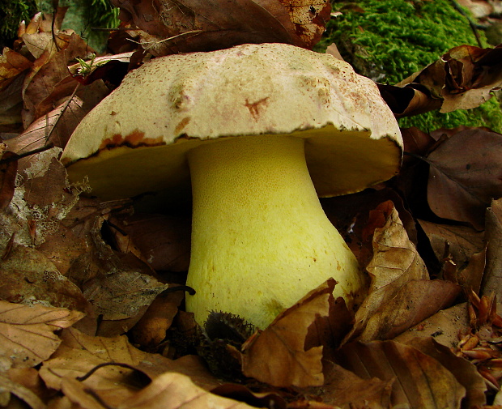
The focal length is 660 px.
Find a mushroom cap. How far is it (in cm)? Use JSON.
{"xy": [236, 108], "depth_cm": 21.4}
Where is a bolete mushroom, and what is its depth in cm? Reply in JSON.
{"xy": [246, 165], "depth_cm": 25.3}
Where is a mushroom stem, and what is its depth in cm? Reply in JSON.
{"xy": [261, 231], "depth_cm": 24.6}
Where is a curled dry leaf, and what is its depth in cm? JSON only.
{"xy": [397, 283], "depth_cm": 24.2}
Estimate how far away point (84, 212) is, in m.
0.27
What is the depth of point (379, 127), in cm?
23.6
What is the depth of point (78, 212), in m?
0.27
